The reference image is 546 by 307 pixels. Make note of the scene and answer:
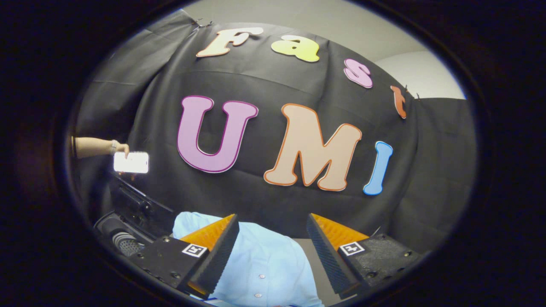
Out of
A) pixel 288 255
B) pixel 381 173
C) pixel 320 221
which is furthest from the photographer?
pixel 381 173

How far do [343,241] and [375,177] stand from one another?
0.59 metres

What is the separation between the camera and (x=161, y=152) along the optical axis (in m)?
0.43

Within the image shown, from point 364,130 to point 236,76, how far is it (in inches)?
21.83

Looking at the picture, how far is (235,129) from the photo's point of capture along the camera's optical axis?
1.435 ft

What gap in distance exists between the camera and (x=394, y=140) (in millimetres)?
510

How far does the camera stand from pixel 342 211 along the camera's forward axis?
523 mm

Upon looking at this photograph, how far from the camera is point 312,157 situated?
45.2cm

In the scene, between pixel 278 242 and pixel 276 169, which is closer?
pixel 278 242

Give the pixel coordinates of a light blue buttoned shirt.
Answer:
(260,268)

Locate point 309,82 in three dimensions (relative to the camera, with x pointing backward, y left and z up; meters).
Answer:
(-0.440, -0.125, 0.332)

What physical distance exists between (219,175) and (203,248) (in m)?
0.43

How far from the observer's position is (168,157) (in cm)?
44.0

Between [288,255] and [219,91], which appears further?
[219,91]

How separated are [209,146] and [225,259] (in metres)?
0.44

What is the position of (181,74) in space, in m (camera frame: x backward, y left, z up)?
(-0.378, 0.401, 0.413)

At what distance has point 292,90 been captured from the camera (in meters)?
0.44

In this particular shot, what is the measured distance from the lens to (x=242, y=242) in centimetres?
20.7
